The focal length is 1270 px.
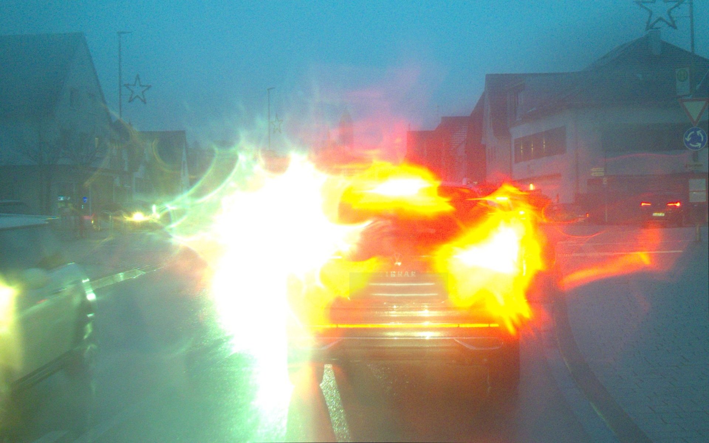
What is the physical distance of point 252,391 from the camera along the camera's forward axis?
32.5 feet

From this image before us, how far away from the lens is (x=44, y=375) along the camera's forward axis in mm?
9086

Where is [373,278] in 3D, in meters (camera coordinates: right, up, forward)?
(0.15, -0.44, 9.12)

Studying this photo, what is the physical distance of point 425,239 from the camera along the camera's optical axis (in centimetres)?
909

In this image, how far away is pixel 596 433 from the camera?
326 inches

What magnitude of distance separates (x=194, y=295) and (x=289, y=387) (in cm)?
1011

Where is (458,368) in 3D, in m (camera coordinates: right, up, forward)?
(0.75, -1.07, 8.93)

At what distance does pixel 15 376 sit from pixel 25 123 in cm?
7141

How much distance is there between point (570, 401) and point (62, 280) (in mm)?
3895

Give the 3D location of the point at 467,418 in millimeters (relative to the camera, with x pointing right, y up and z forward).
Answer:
(800, -1389, 8802)

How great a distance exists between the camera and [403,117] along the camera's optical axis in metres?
9.07

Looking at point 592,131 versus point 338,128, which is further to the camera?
point 592,131

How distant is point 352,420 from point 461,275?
1273 millimetres

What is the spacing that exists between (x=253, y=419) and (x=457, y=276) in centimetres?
175

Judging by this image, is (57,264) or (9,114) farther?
(9,114)

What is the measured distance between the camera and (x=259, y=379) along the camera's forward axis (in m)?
10.6

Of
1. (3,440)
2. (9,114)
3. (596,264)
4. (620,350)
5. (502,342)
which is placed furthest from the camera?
(9,114)

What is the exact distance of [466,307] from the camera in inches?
353

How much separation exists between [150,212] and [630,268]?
40.7 meters

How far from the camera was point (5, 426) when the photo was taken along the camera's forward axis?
27.4 ft

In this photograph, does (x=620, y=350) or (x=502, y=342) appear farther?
(x=620, y=350)

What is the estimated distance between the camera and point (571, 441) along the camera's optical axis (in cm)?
804

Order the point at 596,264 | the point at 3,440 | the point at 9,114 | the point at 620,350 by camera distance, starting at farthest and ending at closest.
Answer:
1. the point at 9,114
2. the point at 596,264
3. the point at 620,350
4. the point at 3,440
